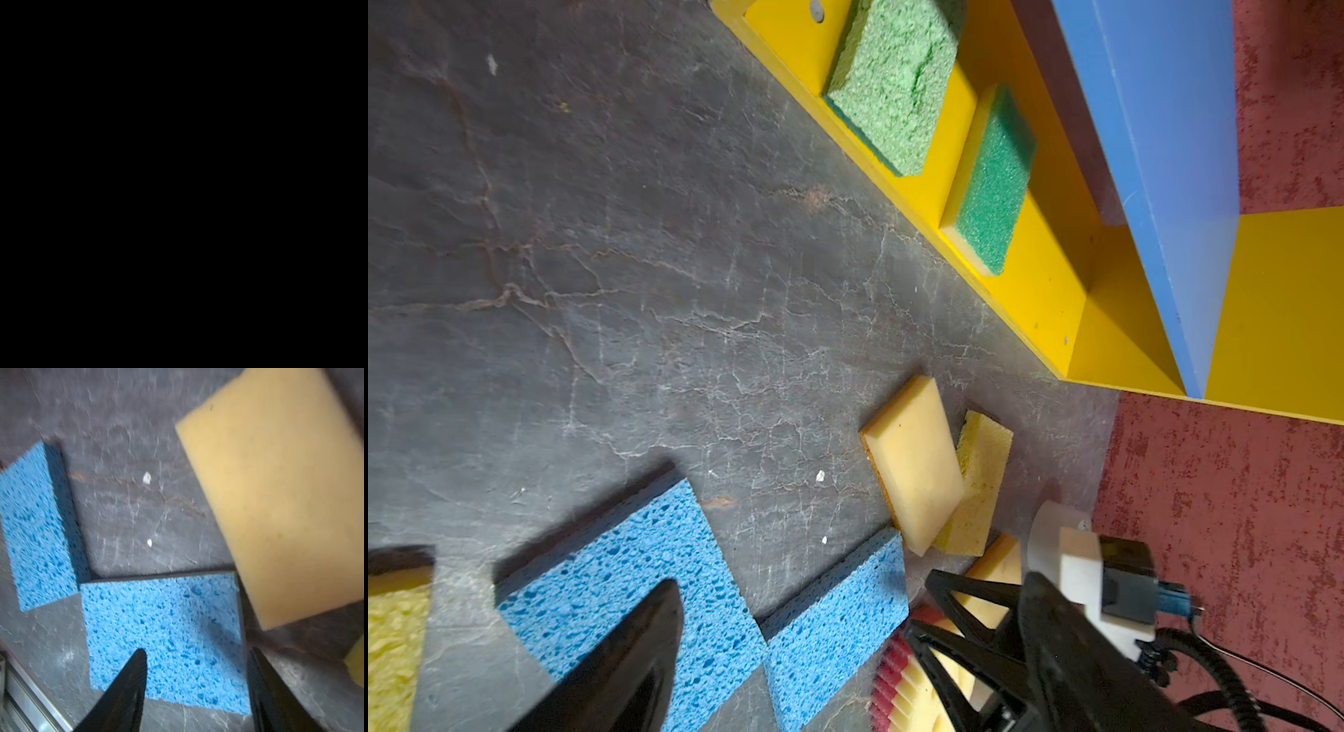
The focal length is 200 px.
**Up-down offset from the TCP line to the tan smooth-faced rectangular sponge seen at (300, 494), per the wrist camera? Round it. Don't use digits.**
six centimetres up

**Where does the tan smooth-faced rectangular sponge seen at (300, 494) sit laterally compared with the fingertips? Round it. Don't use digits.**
five centimetres right

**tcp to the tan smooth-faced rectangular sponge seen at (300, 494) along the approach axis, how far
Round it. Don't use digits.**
three centimetres

